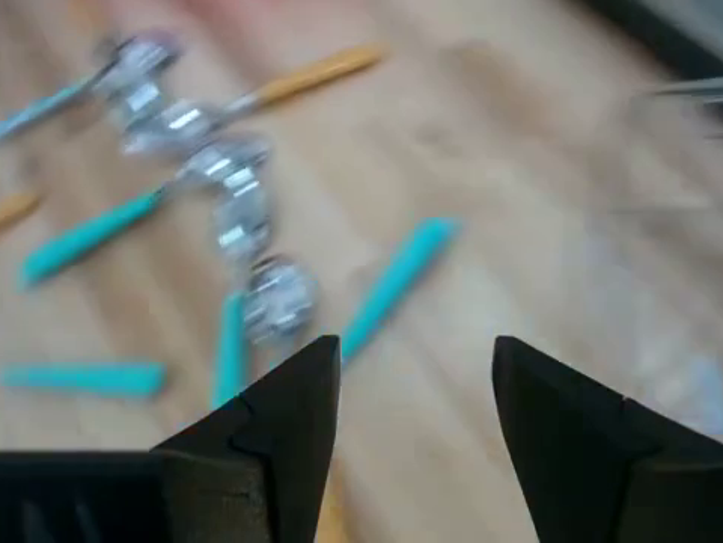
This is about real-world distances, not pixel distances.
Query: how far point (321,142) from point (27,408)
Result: about 26.0 centimeters
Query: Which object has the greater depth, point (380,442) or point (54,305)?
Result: point (54,305)
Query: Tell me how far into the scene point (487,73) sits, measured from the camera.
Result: about 34.0 centimeters
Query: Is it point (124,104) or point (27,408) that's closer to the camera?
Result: point (27,408)
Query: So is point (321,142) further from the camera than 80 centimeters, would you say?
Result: nope
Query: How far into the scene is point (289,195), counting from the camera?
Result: about 33.5 centimeters
